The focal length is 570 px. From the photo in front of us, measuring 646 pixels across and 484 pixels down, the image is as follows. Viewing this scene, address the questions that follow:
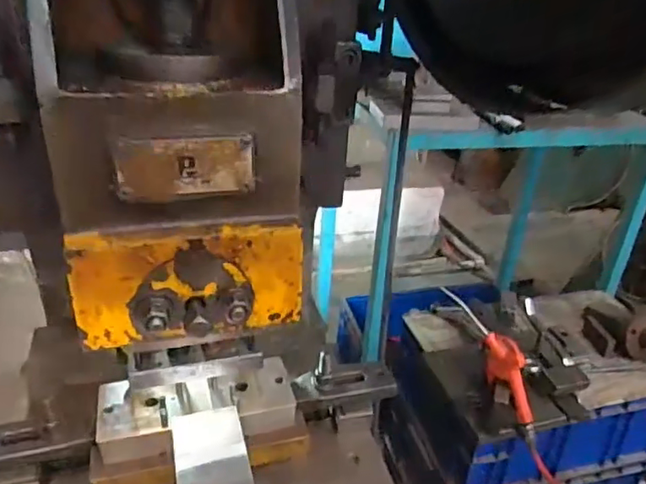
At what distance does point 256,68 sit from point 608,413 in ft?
2.73

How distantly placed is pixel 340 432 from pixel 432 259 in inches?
69.06

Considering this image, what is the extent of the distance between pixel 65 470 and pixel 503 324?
0.85 metres

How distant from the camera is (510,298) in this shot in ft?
3.70

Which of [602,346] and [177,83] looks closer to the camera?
[177,83]

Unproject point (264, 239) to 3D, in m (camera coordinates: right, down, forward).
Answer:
(-0.044, -0.002, 0.430)

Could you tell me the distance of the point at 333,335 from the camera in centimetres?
163.8

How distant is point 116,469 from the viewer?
1.746 feet

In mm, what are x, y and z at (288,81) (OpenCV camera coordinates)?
(-24, -112, 394)

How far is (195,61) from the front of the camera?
381 millimetres

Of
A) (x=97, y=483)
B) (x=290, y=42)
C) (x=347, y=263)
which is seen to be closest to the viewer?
(x=290, y=42)

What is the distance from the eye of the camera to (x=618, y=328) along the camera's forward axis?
3.379ft

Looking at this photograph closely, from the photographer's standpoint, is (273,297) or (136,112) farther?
(273,297)

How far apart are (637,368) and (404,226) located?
50.50 inches

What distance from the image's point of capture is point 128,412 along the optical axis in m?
0.55

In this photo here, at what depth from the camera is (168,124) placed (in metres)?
0.38

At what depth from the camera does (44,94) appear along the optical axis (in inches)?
13.89

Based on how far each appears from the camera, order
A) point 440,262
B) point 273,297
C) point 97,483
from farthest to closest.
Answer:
1. point 440,262
2. point 97,483
3. point 273,297

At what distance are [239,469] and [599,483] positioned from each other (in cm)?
84.6

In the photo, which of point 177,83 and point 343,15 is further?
point 343,15

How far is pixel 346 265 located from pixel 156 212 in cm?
163.7

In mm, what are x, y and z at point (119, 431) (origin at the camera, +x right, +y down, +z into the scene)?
(-190, 178, 536)

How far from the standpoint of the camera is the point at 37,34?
34.9cm
